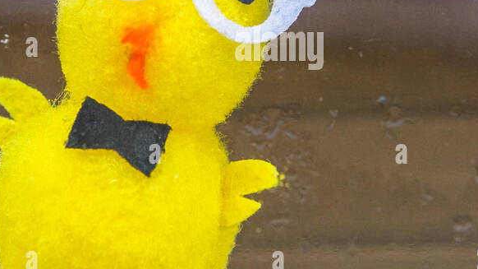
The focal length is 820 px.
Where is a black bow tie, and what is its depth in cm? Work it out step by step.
Pixel: (117, 135)
Edge pixels: (72, 122), (163, 150)
Size in pixels = √((163 - 72)² + (150 - 122)²) = 95 px
True size ≈ 1.5 cm
Depth = focal length · true size / size in pixels = 820 · 1.5 / 95 = 12.9 cm
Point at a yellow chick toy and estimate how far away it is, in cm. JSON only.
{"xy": [140, 110], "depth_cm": 13.3}
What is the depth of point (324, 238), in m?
0.167
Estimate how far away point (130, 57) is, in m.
0.130
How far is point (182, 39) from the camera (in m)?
0.129
